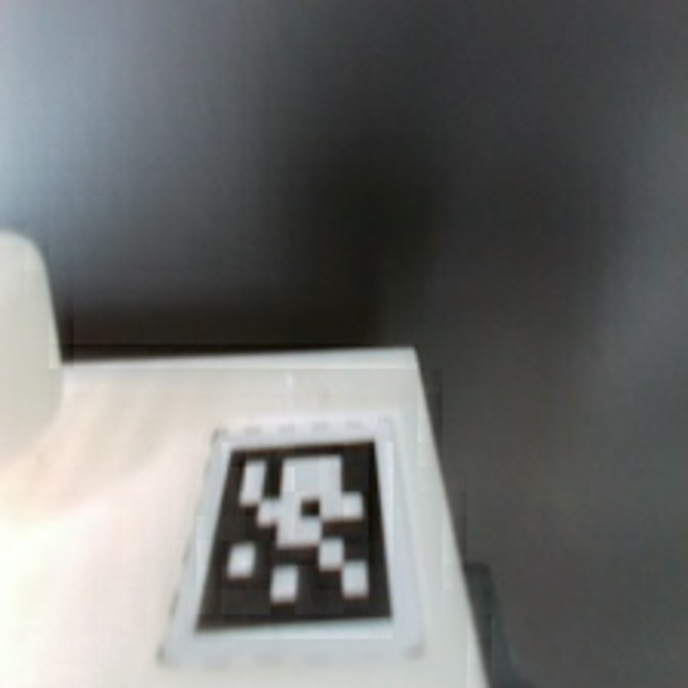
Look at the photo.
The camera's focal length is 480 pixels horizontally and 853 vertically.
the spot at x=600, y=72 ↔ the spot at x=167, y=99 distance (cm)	8
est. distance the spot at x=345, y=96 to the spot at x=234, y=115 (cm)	2
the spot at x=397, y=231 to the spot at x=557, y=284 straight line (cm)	3
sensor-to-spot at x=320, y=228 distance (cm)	10
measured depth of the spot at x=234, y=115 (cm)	10
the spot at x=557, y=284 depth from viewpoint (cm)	10
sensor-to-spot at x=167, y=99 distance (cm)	9
